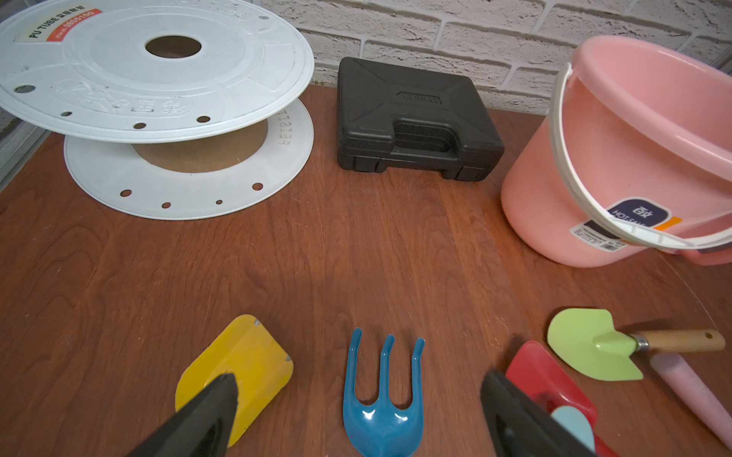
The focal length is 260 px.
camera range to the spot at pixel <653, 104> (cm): 32
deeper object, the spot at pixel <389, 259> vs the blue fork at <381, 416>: spot at pixel <389, 259>
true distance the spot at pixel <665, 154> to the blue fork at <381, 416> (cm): 30
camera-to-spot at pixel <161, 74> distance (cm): 26
